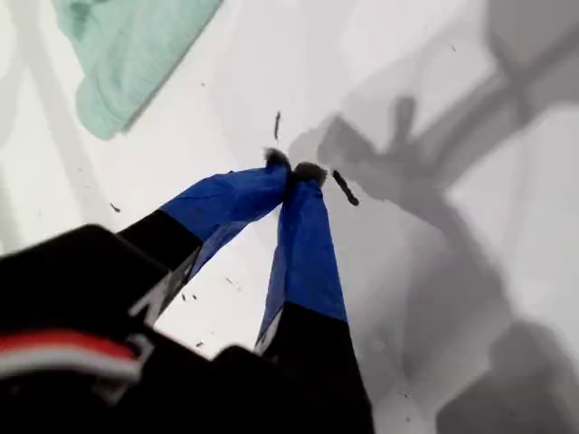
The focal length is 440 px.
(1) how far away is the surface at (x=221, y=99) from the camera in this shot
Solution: about 0.20 metres
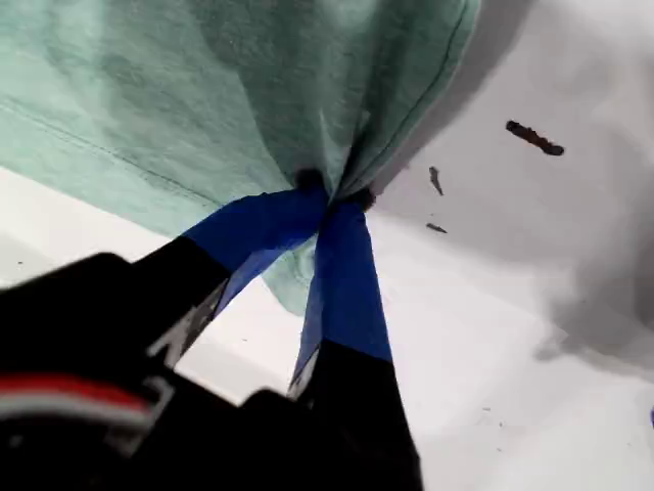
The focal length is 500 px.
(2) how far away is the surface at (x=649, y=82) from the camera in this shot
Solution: about 0.12 metres
